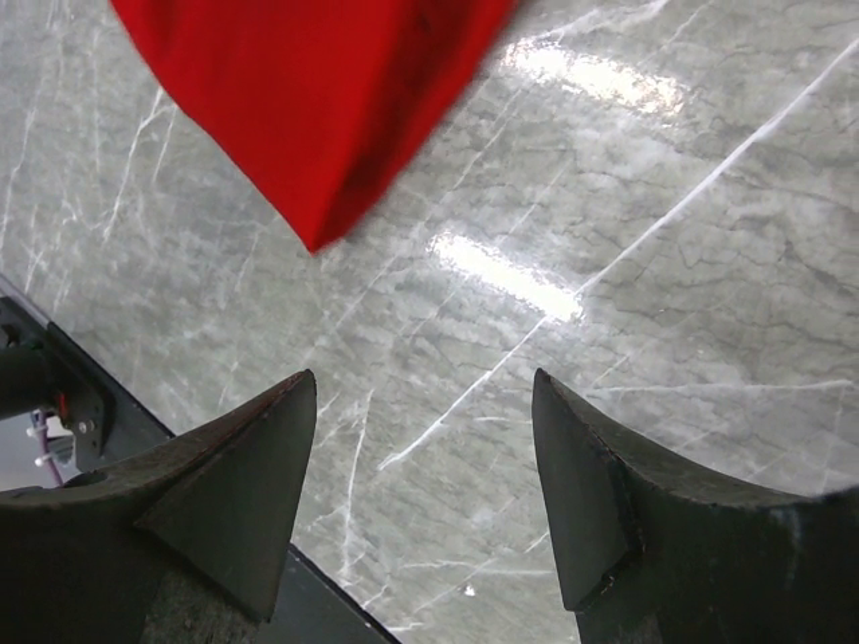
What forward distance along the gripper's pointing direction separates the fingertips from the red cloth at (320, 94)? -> Approx. 17.2 cm.
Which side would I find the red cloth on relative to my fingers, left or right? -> left
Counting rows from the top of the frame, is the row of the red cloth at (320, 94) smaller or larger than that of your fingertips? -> Smaller.
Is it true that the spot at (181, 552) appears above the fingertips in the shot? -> No.
